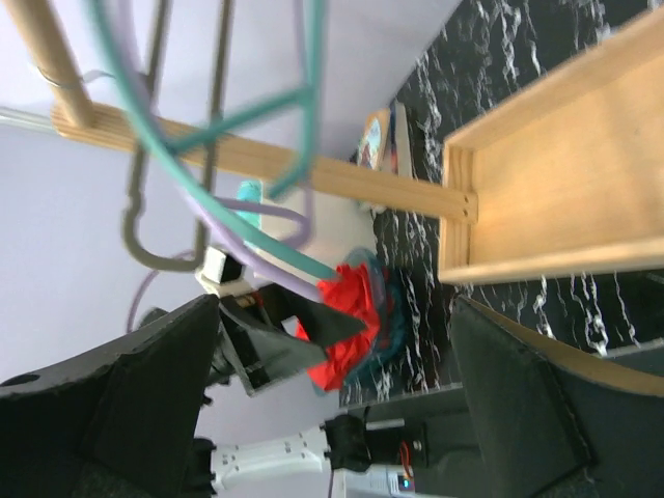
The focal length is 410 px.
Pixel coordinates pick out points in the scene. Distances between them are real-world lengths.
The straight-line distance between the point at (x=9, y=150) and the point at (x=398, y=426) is 113.0 centimetres.
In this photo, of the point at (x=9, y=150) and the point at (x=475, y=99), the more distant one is the point at (x=9, y=150).
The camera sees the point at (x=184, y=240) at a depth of 108.0 centimetres.
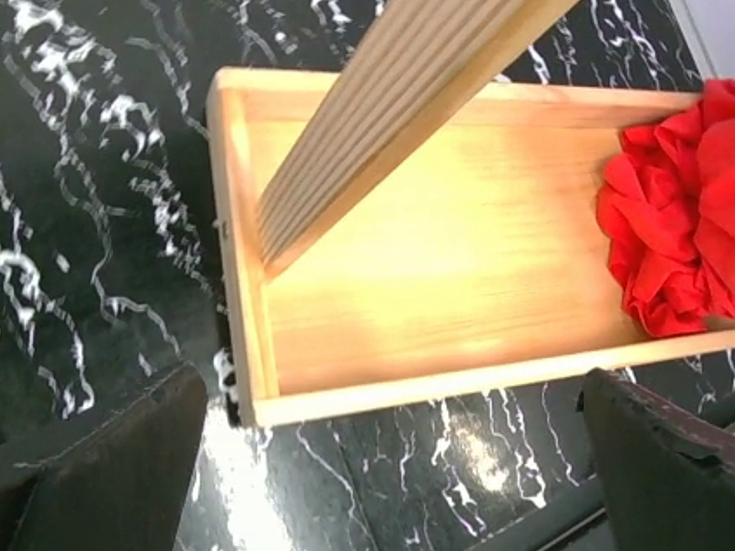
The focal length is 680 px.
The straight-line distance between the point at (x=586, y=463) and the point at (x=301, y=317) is 26.8 centimetres.
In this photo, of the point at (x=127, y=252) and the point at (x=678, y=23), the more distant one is the point at (x=678, y=23).
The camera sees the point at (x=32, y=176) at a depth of 45.2 centimetres.
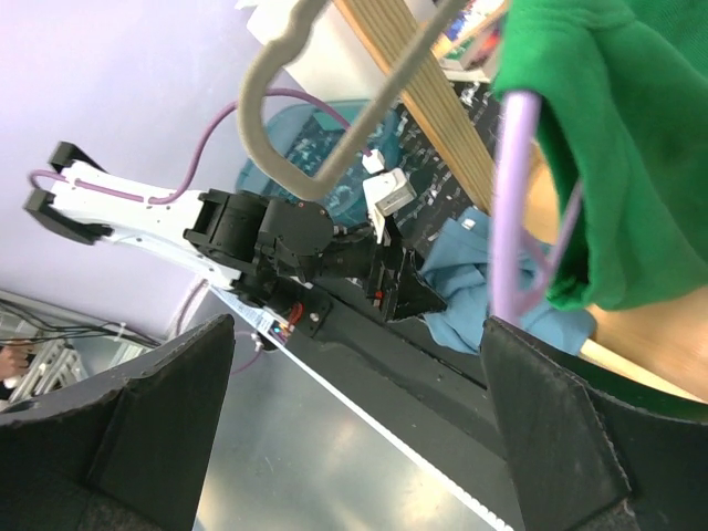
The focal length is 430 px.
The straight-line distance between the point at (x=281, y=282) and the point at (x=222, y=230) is 31.0 centimetres.
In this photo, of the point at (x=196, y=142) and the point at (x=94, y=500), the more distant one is the point at (x=196, y=142).
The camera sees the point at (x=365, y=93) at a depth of 81.6 centimetres.
